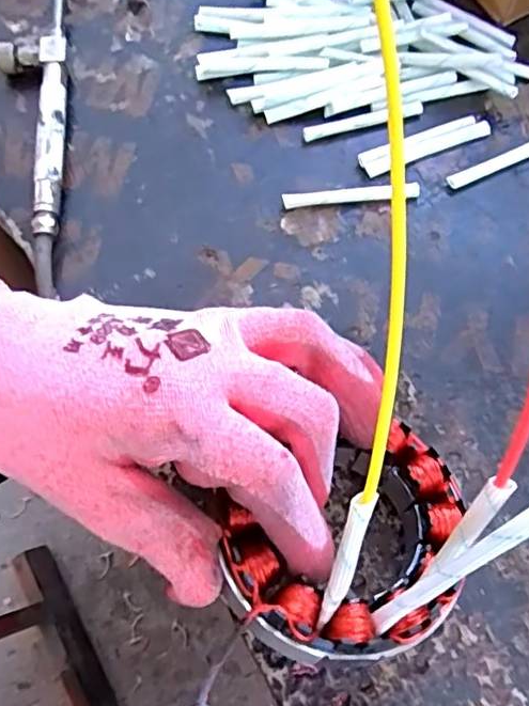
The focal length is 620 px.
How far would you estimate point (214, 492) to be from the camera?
0.200 m

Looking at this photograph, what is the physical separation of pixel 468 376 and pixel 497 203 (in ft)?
0.291

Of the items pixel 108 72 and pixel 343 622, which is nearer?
pixel 343 622

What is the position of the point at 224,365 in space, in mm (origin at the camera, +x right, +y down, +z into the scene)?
(-11, 4, 185)

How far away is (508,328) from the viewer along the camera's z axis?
0.881 feet

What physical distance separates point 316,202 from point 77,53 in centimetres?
14.5

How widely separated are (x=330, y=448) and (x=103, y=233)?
0.521ft

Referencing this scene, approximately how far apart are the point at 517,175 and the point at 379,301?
9.7 cm

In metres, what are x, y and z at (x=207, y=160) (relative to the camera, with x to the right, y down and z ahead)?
(-0.026, -0.092, 0.301)

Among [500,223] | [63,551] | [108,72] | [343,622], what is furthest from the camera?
[63,551]

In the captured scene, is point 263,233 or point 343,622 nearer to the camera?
point 343,622

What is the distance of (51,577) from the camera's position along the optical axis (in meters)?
0.766

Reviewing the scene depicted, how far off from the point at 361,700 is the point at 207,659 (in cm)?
58.0

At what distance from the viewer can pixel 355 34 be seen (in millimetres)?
302

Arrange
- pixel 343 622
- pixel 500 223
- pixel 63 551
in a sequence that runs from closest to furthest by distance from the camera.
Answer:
pixel 343 622 → pixel 500 223 → pixel 63 551

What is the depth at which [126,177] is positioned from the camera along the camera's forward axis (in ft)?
0.982

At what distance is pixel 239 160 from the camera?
29.9cm

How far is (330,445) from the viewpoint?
0.197 m

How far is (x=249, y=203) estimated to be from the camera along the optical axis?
11.48 inches

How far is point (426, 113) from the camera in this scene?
30.4 cm

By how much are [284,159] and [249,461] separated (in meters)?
0.176

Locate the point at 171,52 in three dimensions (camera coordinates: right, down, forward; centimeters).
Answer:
(-4.6, -15.2, 32.2)

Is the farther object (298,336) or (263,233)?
(263,233)
